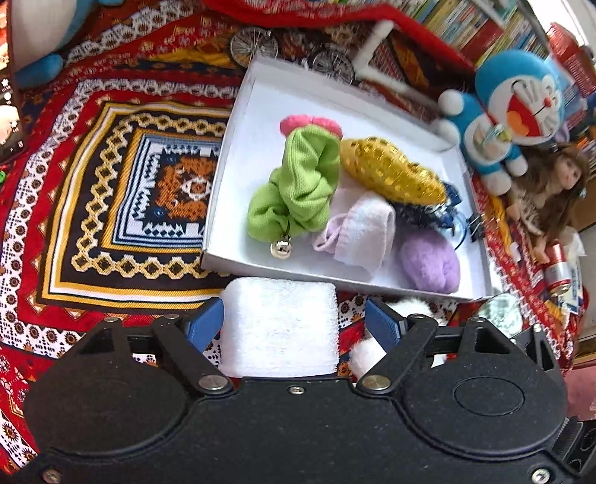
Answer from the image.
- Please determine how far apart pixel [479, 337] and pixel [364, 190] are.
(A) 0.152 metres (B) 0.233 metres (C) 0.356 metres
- (A) 0.152 metres
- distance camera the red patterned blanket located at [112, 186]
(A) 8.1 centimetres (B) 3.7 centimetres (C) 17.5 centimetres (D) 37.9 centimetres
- (C) 17.5 centimetres
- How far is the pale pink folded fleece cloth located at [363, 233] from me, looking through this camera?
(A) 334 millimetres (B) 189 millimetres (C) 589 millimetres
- (B) 189 millimetres
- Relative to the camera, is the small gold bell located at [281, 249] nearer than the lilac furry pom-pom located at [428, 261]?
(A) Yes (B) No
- (A) Yes
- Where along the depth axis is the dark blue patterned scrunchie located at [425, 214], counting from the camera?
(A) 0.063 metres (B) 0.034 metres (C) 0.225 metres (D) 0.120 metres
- (C) 0.225 metres
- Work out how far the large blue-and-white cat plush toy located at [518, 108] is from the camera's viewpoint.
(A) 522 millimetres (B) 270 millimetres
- (B) 270 millimetres
